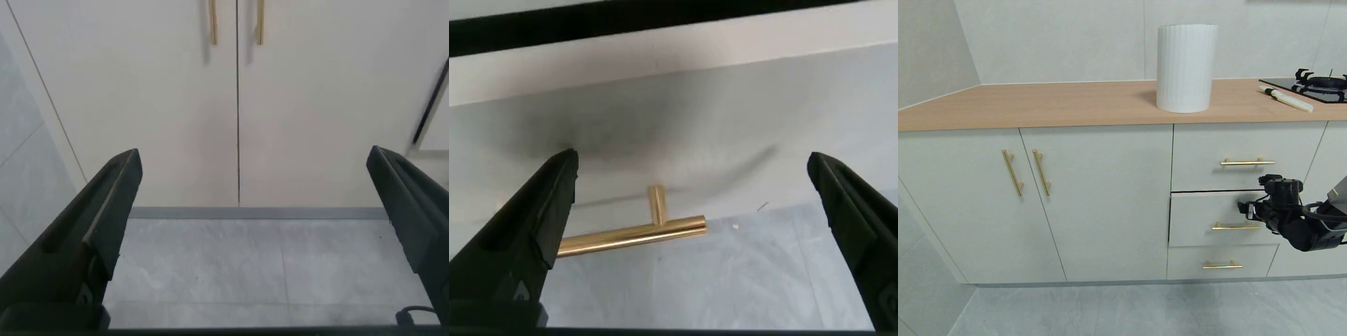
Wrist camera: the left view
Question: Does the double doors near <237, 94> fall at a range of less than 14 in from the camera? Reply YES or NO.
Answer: NO

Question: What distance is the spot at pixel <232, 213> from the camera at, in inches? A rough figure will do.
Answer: 39 in

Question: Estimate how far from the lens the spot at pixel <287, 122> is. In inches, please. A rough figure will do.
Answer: 28 in

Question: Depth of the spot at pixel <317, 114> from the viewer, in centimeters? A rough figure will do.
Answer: 69 cm

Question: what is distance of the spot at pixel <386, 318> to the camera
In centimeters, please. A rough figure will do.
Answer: 77 cm

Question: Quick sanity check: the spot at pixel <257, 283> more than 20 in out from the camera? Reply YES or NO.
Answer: YES

